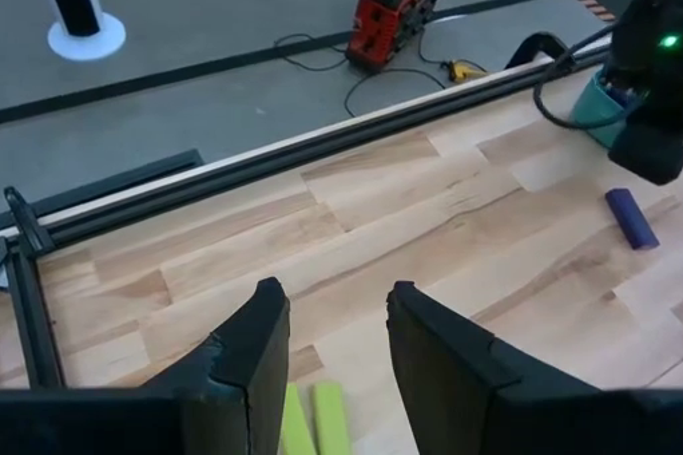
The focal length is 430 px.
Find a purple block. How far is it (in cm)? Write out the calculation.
Location: (627, 213)
Endpoints: (613, 188), (648, 249)
Size in the image = √((648 − 613)² + (249 − 188)²) = 70 px
Physical size ≈ 7.9 cm
Distance from the camera = focal length × physical size / size in the image = 430 × 7.9 / 70 = 48.5 cm
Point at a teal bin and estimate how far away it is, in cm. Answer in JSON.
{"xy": [595, 107], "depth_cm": 55.7}
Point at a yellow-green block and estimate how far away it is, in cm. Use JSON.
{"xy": [328, 395], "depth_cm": 36.4}
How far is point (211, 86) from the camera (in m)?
1.696
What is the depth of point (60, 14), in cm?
158.2
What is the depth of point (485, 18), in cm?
213.2
